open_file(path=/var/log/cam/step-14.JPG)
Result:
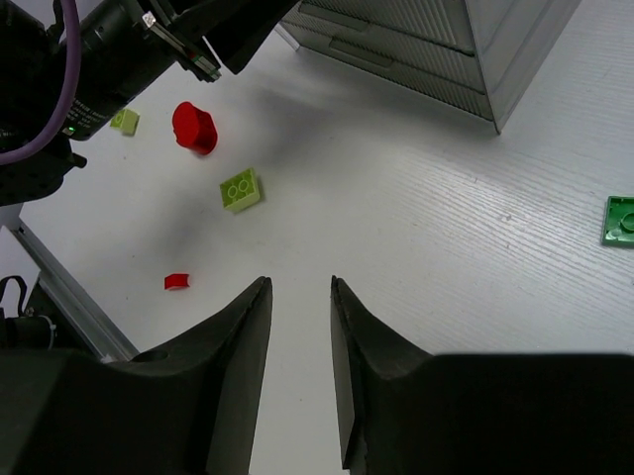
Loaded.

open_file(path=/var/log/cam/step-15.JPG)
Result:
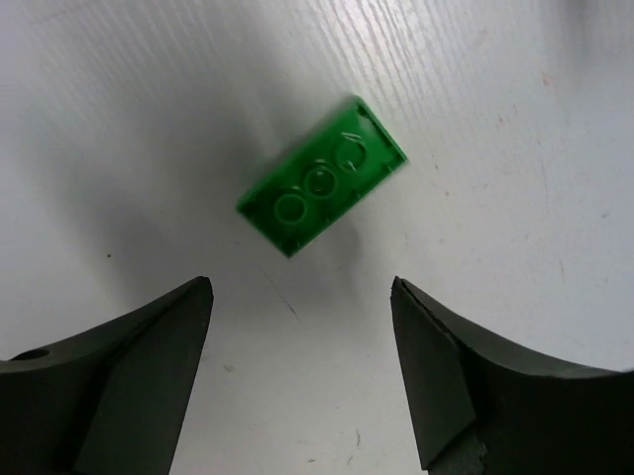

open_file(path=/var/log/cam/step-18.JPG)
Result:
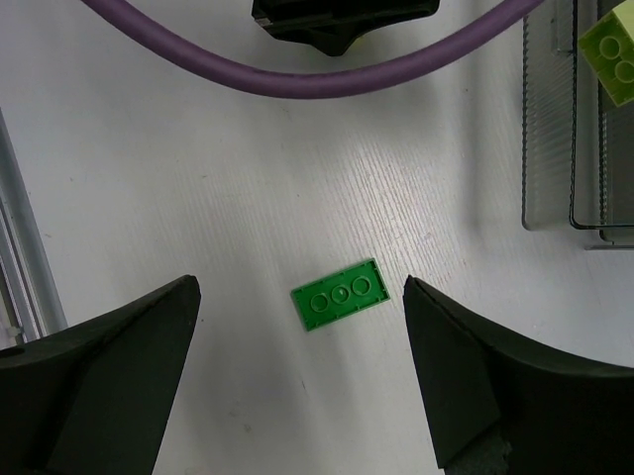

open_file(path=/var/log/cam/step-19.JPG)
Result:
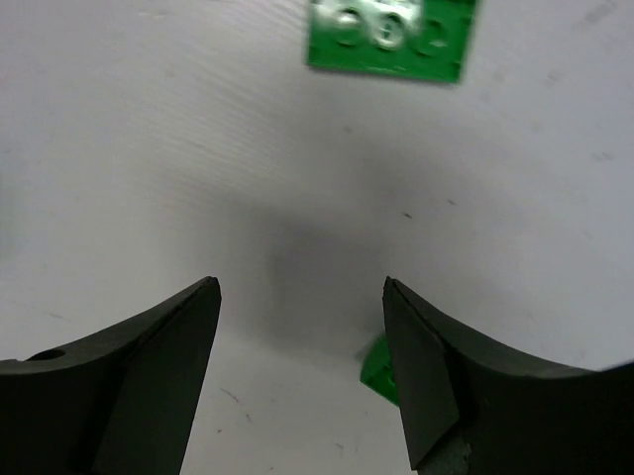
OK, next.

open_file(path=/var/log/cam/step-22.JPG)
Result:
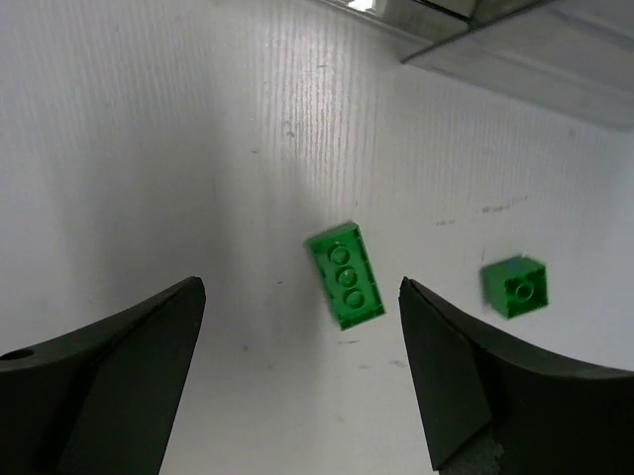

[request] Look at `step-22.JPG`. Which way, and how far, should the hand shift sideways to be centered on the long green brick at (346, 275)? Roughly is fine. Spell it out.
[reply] Right twenty-four millimetres
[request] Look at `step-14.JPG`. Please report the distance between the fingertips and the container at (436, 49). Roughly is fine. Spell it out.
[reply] One hundred ninety-two millimetres
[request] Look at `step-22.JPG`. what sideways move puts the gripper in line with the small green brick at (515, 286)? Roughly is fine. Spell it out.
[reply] Right one hundred thirty-six millimetres
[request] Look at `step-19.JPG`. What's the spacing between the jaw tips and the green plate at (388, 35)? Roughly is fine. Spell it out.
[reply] One hundred four millimetres
